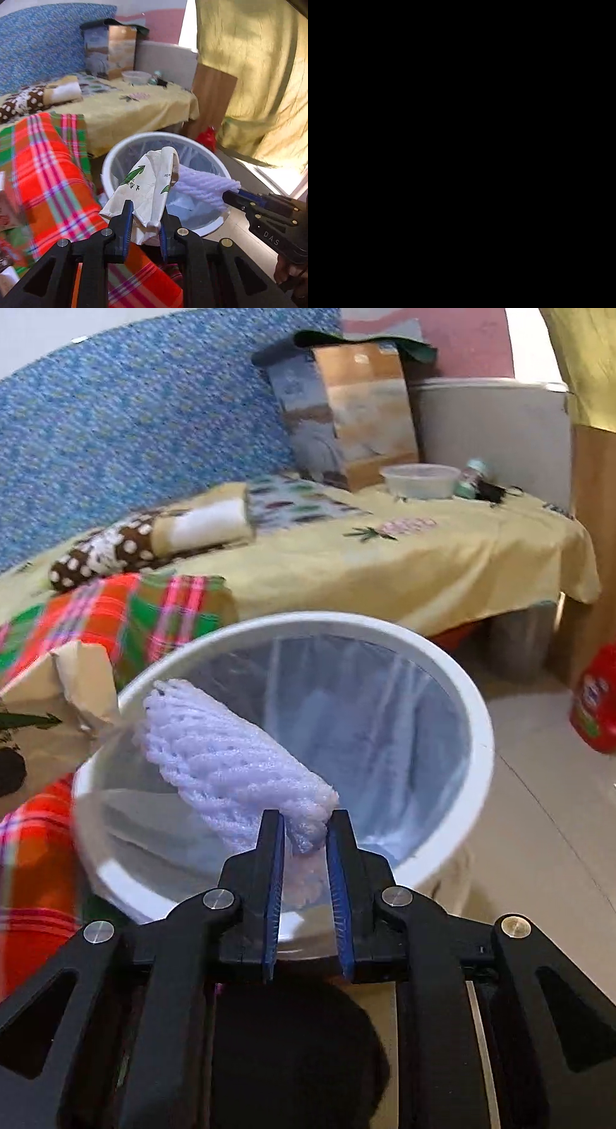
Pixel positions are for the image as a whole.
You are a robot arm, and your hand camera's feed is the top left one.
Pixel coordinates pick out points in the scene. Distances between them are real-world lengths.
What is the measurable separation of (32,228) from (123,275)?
0.132 meters

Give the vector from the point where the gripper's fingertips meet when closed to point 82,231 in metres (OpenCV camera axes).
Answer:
(-0.078, 0.046, 0.014)

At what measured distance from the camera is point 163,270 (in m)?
0.188

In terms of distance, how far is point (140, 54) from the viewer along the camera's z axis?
1.123 metres

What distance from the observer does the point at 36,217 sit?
0.134m

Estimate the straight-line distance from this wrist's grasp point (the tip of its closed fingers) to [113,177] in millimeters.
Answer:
137

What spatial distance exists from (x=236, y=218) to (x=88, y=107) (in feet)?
3.427

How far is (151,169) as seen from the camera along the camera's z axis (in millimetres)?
134

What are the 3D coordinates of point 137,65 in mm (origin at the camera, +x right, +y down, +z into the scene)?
(-140, -843, 1198)

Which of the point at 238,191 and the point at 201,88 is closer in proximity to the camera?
the point at 238,191

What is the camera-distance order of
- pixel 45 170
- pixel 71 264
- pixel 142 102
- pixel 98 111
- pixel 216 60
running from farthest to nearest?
pixel 216 60
pixel 142 102
pixel 98 111
pixel 45 170
pixel 71 264

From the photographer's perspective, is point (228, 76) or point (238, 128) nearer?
point (228, 76)

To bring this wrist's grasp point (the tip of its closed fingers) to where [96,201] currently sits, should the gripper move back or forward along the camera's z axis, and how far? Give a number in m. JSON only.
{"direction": "forward", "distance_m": 0.064}

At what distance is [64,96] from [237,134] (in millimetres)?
1090

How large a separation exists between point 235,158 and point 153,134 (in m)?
0.925

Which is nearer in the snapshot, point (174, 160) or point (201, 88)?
point (174, 160)

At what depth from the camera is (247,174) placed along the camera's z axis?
0.969 m

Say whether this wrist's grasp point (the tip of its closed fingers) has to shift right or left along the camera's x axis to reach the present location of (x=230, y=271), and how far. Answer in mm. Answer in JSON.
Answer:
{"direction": "right", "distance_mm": 43}

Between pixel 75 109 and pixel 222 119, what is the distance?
90.3 centimetres

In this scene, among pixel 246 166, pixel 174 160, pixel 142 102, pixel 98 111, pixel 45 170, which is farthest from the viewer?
pixel 246 166

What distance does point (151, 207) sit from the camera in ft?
0.338

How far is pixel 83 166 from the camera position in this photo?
389mm

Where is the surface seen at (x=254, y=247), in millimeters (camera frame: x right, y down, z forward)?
(646, 558, 603)

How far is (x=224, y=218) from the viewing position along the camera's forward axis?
190 millimetres

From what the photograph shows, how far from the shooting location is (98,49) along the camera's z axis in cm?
91.5

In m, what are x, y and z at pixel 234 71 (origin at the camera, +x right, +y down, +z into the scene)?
(0.554, -0.574, 0.783)

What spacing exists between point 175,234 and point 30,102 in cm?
77.3
